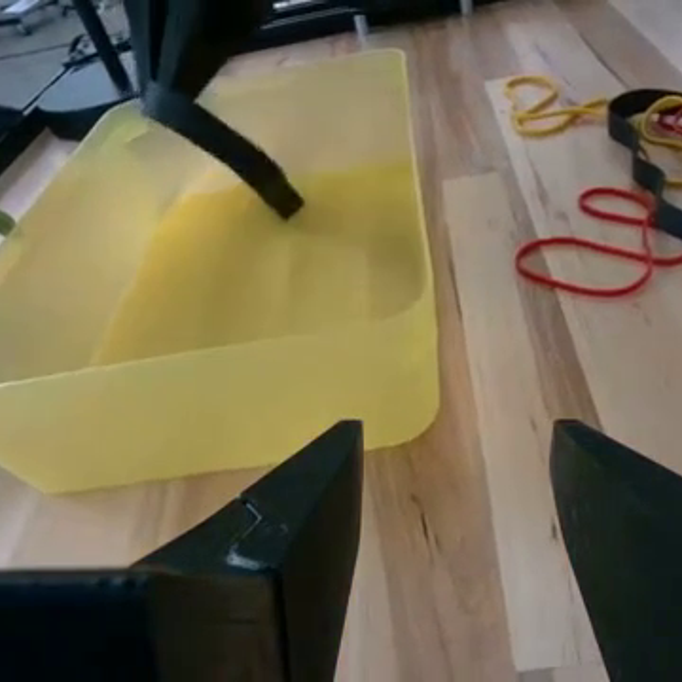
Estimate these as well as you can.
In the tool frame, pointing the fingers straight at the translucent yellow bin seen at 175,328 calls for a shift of 5.2 inches left and 1.6 inches down.
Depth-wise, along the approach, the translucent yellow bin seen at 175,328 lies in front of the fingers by 7.7 inches.
